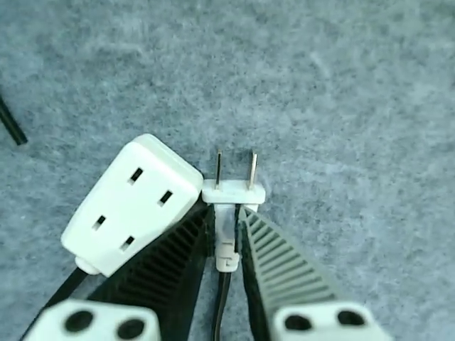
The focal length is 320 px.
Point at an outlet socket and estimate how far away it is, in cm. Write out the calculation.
Location: (131, 202)
Opposite edges: (83, 270), (175, 154)
Size in the image = √((175 − 83)² + (270 − 154)²) = 148 px
True size ≈ 5.4 cm
Distance = focal length × true size ÷ size in the image = 320 × 5.4 ÷ 148 = 11.7 cm
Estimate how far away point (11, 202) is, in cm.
12.0
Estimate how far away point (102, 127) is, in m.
0.11
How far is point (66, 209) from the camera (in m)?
0.12
